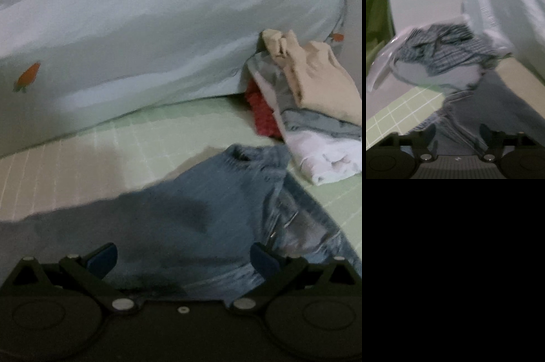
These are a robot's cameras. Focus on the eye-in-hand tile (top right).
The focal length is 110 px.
Compute the norm of the vector from the blue-grey garment at <493, 103> to the point at <375, 81>. I need it in cm.
36.0 centimetres
From where this photo was taken, how far away is the blue-grey garment at <493, 103> in cm?
24.8 centimetres
Would the point at <386, 75> be more than 20 centimetres from the camera in this shot?
yes
Need depth of the point at <397, 40> from the camera. I need it in cm.
32.2 centimetres
I'd like the distance from the camera to the point at <397, 20>. I need it in cm.
31.8 centimetres
Tell me the distance from the viewpoint to the point at <411, 54>. I need it in cm.
27.0 centimetres
So is the point at <509, 74> further from the camera than 10 centimetres, would you say?
yes
